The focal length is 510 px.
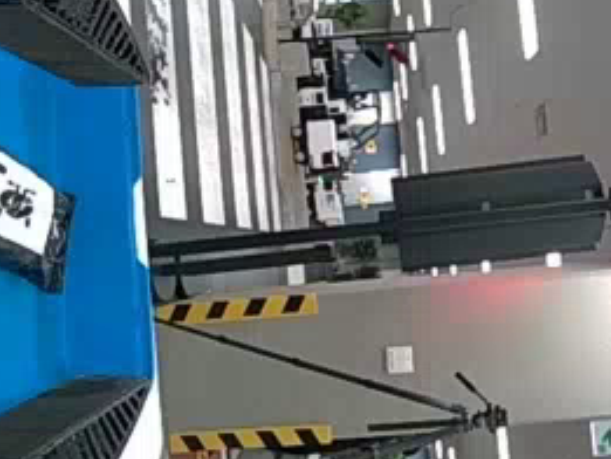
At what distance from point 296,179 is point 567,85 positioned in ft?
16.011

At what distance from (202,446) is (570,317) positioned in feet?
6.136

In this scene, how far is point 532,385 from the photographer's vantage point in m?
2.340

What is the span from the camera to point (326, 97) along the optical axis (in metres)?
8.684

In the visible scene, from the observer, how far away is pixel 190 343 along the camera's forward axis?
8.405ft

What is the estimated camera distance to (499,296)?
2368mm

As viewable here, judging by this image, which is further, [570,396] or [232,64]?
[232,64]

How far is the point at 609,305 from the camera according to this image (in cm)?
230.0

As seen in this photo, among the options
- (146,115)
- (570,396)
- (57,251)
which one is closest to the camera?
(57,251)

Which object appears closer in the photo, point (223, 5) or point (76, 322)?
point (76, 322)

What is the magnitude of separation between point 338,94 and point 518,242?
7.361 metres

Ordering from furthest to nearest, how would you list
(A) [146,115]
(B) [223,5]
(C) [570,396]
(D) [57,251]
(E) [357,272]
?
1. (E) [357,272]
2. (B) [223,5]
3. (A) [146,115]
4. (C) [570,396]
5. (D) [57,251]

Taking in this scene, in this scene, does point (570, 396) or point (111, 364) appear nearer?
point (111, 364)

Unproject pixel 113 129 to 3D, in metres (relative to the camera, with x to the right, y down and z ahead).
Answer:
(-0.182, -0.095, 0.494)

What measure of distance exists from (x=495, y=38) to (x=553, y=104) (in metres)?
1.902

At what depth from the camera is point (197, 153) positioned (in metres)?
3.445

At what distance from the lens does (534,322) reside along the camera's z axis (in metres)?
2.344

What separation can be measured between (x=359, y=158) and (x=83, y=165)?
28.848 feet

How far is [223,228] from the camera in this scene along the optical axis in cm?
396.0

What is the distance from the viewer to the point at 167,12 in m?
3.039

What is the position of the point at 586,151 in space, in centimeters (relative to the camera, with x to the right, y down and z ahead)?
(204.3, -57.2, 356.4)

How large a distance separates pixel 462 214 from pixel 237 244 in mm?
768

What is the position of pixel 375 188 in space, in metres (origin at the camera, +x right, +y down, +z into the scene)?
(1.269, -0.738, 9.092)
